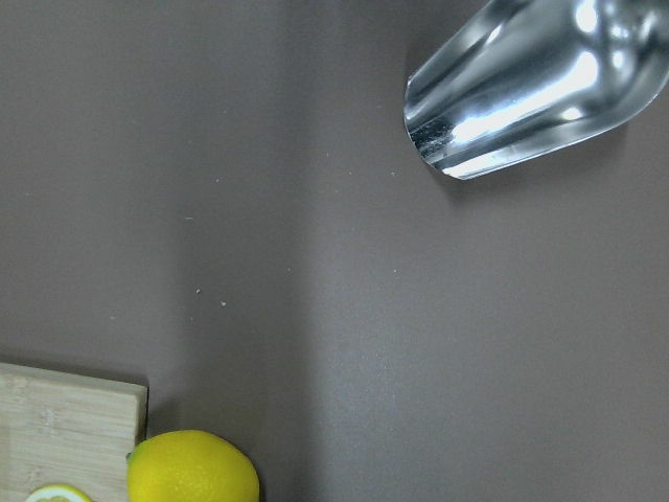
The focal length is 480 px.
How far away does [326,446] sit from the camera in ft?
1.120

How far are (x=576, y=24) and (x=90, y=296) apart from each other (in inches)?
13.89

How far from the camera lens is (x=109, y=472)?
1.106ft

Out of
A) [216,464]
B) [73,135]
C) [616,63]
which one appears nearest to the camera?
[616,63]

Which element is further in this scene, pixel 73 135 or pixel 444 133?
pixel 73 135

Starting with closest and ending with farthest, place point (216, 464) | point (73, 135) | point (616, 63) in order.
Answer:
1. point (616, 63)
2. point (216, 464)
3. point (73, 135)

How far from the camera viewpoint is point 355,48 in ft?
1.000

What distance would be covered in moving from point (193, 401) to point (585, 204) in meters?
0.296

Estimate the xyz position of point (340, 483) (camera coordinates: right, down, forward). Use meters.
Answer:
(0.003, 0.167, 0.345)

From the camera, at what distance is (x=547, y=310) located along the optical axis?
0.319m

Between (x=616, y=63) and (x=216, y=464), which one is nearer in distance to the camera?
(x=616, y=63)

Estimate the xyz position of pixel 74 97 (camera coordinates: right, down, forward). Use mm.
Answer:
(-174, -101, 321)

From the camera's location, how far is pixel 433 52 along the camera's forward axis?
0.992 feet

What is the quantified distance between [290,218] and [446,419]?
17.5 centimetres

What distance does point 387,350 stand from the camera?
0.329 m

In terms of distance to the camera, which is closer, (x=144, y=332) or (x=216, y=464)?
(x=216, y=464)

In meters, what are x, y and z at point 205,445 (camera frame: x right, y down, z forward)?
(-0.084, 0.127, 0.313)

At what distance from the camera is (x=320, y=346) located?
332 mm

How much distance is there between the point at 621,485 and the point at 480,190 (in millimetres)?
227

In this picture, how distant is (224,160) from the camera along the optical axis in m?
0.320

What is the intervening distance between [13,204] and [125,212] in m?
0.081

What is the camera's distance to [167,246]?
330 millimetres

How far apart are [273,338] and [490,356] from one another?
0.485 feet
